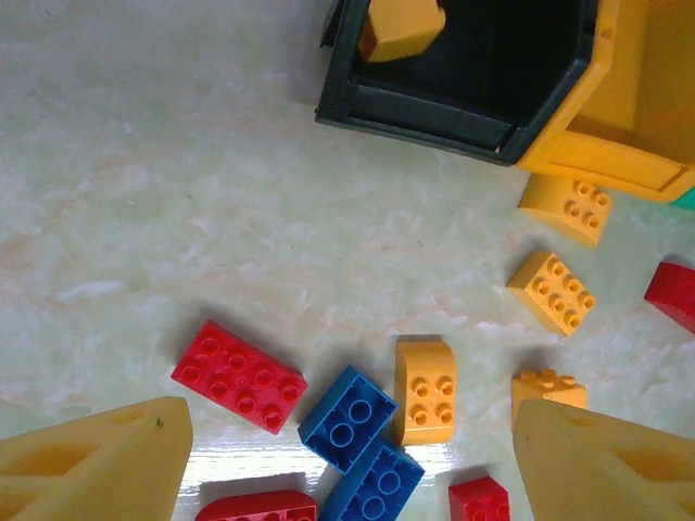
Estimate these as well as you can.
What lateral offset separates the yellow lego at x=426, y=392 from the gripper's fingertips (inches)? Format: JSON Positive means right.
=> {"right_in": 1.7}
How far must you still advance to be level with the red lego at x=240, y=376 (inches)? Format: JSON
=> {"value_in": 3.7}
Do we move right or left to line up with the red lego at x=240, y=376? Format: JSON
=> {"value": "left"}
